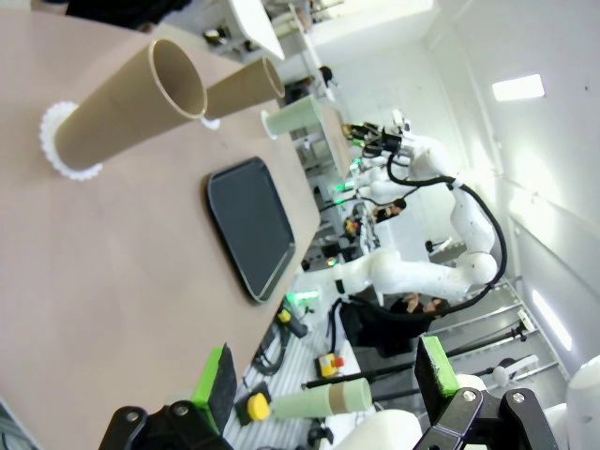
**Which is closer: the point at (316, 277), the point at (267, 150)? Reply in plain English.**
The closer one is the point at (267, 150).

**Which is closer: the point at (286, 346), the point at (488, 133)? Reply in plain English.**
The closer one is the point at (286, 346).

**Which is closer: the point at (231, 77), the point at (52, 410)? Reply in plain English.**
The closer one is the point at (52, 410).

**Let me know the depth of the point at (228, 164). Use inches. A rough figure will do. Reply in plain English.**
Roughly 27 inches.

